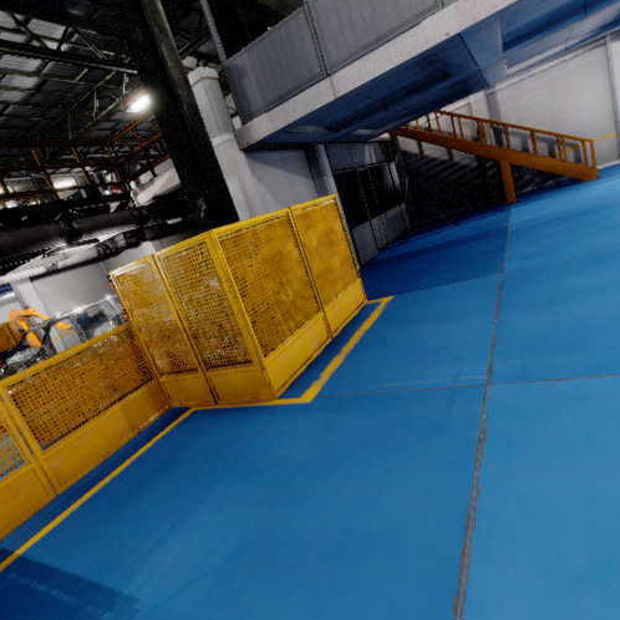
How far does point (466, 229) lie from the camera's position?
43.1ft

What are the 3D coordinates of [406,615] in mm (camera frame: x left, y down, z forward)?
(-487, 1561, 1961)

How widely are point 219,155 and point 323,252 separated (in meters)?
3.47

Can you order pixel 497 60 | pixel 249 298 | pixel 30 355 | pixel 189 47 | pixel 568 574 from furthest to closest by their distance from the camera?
pixel 189 47 → pixel 497 60 → pixel 30 355 → pixel 249 298 → pixel 568 574

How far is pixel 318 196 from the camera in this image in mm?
12137

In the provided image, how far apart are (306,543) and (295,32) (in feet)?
27.0

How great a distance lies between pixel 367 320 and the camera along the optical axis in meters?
7.15

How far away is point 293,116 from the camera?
317 inches

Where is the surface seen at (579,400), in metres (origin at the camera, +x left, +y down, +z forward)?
(-2.09, 0.72, 3.26)

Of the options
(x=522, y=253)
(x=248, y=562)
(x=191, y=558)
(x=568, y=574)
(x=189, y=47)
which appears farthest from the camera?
(x=189, y=47)

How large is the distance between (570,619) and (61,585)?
3414 mm

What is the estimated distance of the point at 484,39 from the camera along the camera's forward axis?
25.1 feet

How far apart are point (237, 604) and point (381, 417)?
2095 millimetres

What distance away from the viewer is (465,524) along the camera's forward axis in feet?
7.90

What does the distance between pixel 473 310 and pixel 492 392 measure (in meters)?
2.43

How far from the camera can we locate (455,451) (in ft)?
10.1

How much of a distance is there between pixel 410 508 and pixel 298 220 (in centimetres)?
484

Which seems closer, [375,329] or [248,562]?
[248,562]

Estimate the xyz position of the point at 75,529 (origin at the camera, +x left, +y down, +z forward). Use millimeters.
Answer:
(2294, 2148, 3554)

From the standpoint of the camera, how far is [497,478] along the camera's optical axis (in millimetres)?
2698

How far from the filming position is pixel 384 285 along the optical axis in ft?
30.8

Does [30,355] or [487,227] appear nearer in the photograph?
[30,355]

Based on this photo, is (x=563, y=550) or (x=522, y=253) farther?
(x=522, y=253)
